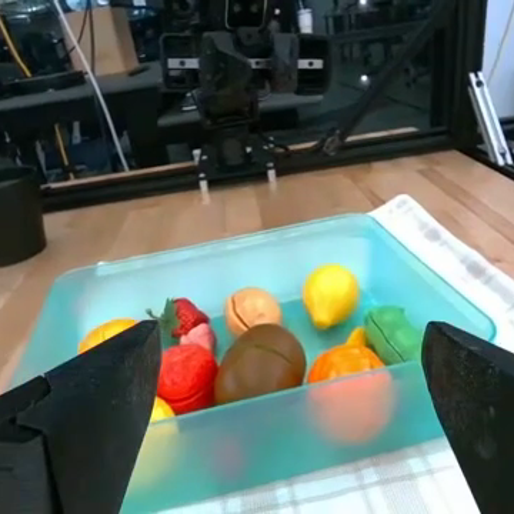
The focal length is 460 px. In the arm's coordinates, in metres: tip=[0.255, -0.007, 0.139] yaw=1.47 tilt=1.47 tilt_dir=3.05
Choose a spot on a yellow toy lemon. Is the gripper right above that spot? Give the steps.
Yellow toy lemon: pixel (331, 287)
Where the gripper would land: below the picture
Gap right in the picture ~ 0.035 m
Gap up in the picture ~ 0.216 m
Picture right, in the arm's axes = (cos(yaw), sin(yaw)) = (cos(1.47), sin(1.47)) = (0.101, 0.995)
Picture up, in the arm's axes = (-sin(yaw), cos(yaw)) = (-0.995, 0.101)
Move = gap right * picture right + gap up * picture up = 0.035 * (0.101, 0.995) + 0.216 * (-0.995, 0.101) = (-0.211, 0.057) m
New position = tip + move = (0.255, -0.007) + (-0.211, 0.057) = (0.044, 0.050) m
Length of the move = sqrt((-0.211)**2 + 0.057**2) = 0.219 m
Lined up (within 0.02 m)? 0.219 >= 0.02, so no
